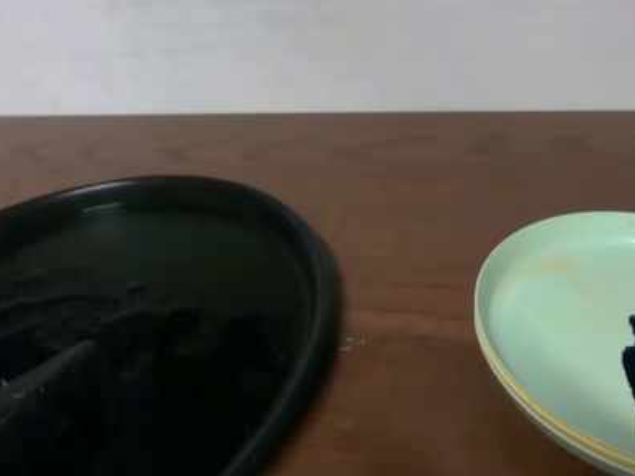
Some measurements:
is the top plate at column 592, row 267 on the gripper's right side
yep
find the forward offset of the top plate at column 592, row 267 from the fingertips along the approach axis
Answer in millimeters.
227mm
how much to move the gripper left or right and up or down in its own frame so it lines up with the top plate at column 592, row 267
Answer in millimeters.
right by 159mm; down by 128mm
